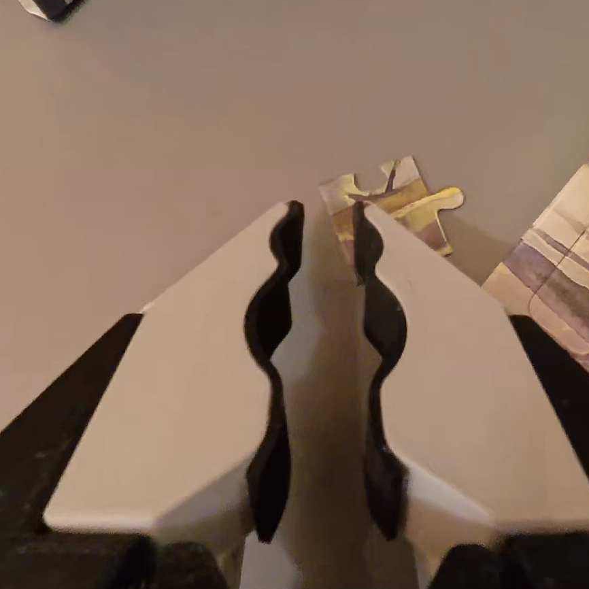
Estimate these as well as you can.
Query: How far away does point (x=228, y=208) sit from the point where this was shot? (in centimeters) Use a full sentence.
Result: In camera coordinates, point (x=228, y=208) has a depth of 16.7 centimeters.
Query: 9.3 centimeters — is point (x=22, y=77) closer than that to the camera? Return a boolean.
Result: false
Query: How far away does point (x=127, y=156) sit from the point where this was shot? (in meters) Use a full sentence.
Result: The camera sees point (x=127, y=156) at a depth of 0.172 meters.
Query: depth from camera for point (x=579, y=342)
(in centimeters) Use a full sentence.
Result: From where the picture was taken, point (x=579, y=342) is about 15.3 centimeters away.
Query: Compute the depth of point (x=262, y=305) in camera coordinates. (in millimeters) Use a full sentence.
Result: Measured from the camera, point (x=262, y=305) is 100 millimeters away.
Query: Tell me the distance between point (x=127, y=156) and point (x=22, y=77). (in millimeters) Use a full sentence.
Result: Between point (x=127, y=156) and point (x=22, y=77), the distance is 45 millimeters.
